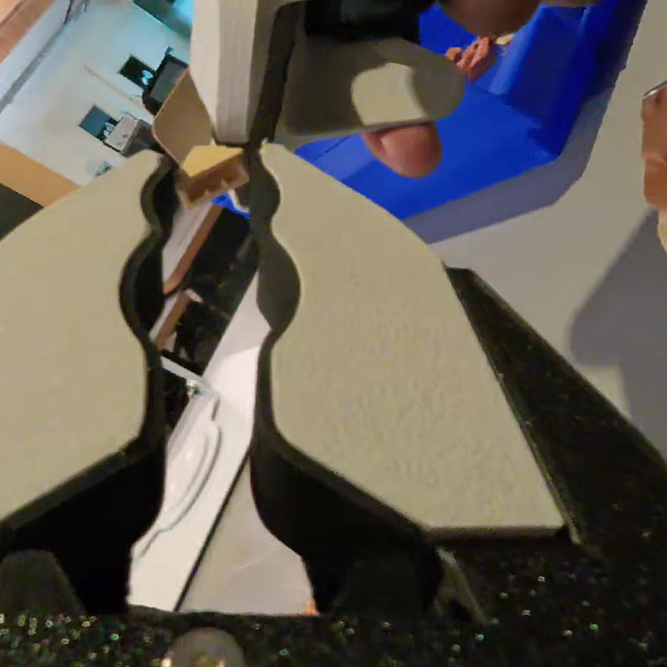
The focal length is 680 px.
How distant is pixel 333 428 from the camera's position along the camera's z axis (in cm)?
7.7

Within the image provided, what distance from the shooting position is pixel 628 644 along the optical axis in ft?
0.215

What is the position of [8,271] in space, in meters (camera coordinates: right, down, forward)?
(-0.045, -0.009, 0.088)

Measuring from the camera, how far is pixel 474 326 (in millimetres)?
91

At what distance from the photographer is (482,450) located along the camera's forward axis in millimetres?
78

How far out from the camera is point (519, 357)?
0.288ft

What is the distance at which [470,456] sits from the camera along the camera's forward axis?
7.7cm

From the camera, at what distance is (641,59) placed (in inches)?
13.33

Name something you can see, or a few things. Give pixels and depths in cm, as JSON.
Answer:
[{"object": "blue bin", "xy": [517, 97], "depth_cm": 31.9}]

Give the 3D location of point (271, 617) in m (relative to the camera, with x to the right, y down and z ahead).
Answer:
(-0.006, 0.021, 0.058)

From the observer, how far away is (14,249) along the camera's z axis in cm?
9.1
